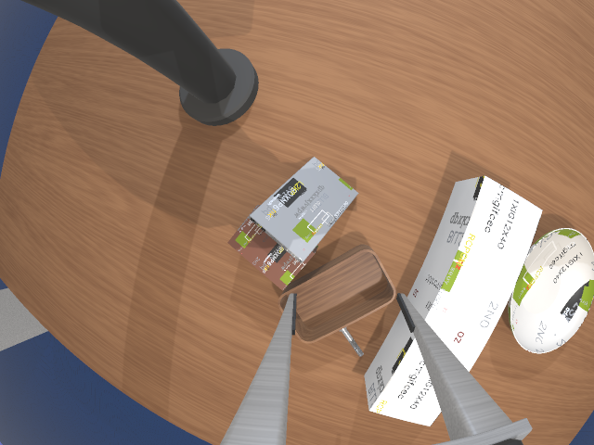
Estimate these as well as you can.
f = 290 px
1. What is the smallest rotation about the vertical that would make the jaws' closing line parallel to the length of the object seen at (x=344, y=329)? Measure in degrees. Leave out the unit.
55
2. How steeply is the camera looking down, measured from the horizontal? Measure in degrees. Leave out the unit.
82
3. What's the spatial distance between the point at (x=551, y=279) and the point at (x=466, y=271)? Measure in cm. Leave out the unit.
18
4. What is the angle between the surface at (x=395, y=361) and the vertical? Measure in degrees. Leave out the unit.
1
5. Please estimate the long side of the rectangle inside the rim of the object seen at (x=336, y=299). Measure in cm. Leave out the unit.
10
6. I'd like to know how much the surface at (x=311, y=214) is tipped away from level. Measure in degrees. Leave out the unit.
39
